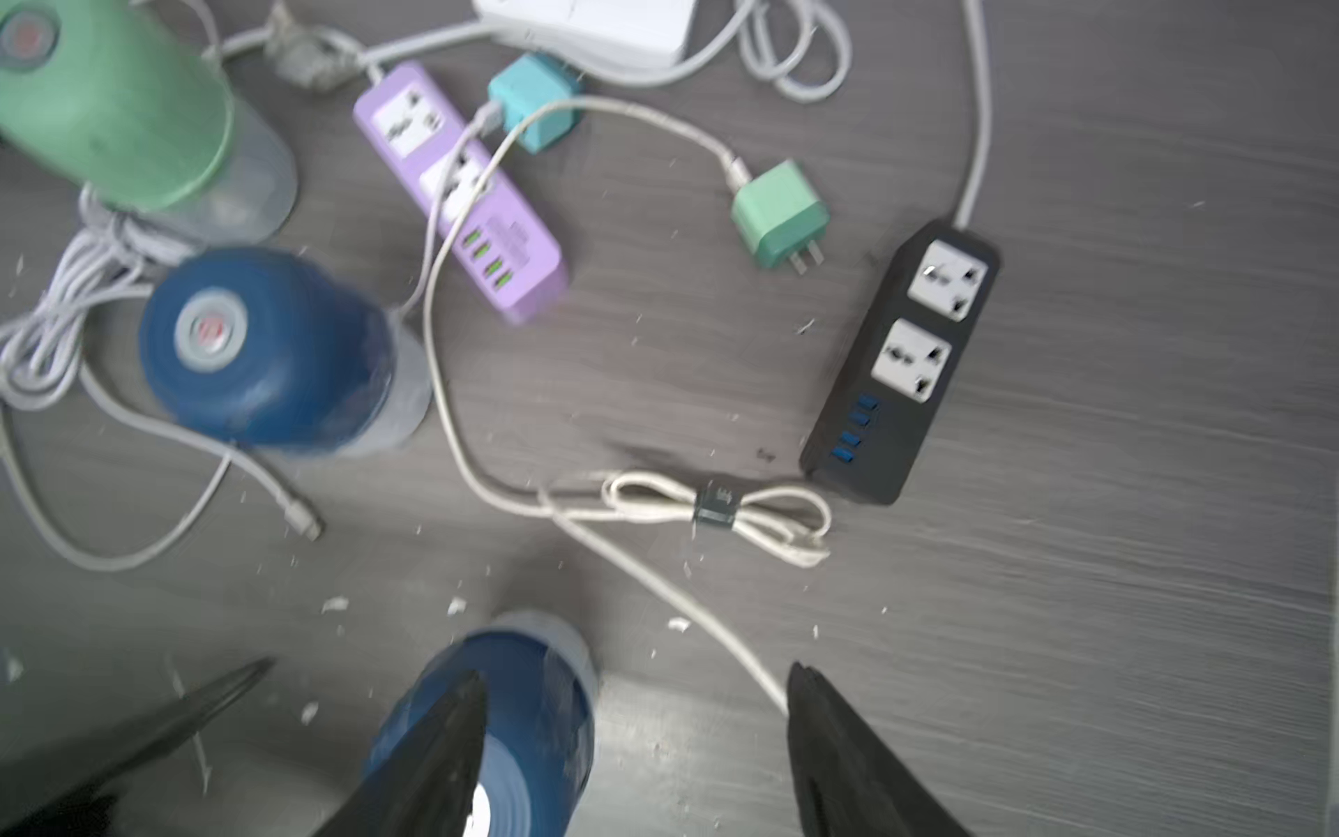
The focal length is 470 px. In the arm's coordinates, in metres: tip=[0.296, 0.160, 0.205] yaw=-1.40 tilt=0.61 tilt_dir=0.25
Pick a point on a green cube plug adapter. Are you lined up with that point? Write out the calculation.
Green cube plug adapter: at (778, 213)
Where the gripper would land if lowered straight down: (665, 561)
Gap right in the image ≈ 0.069 m
Gap up in the image ≈ 0.193 m
Image right, in the arm's axes = (cos(yaw), sin(yaw)) = (cos(-1.40), sin(-1.40)) = (0.170, -0.985)
Image up, in the arm's axes = (-sin(yaw), cos(yaw)) = (0.985, 0.170)
Move = gap right * image right + gap up * image up = 0.069 * (0.170, -0.985) + 0.193 * (0.985, 0.170) = (0.202, -0.035) m
New position = tip + move = (0.296, 0.160) + (0.202, -0.035) = (0.498, 0.125) m
Distance to move = sqrt(0.202^2 + (-0.035)^2) = 0.205 m
Lined up (within 0.02 m)? 0.205 >= 0.02, so no
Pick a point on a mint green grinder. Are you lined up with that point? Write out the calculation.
Mint green grinder: at (118, 106)
Where the gripper would land if lowered straight down: (665, 561)
Gap right in the image ≈ -0.246 m
Gap up in the image ≈ 0.199 m
Image right, in the arm's axes = (cos(yaw), sin(yaw)) = (cos(-1.40), sin(-1.40)) = (0.170, -0.985)
Image up, in the arm's axes = (-sin(yaw), cos(yaw)) = (0.985, 0.170)
Move = gap right * image right + gap up * image up = -0.246 * (0.170, -0.985) + 0.199 * (0.985, 0.170) = (0.154, 0.276) m
New position = tip + move = (0.296, 0.160) + (0.154, 0.276) = (0.450, 0.436) m
Distance to move = sqrt(0.154^2 + 0.276^2) = 0.316 m
Lined up (within 0.02 m)? 0.316 >= 0.02, so no
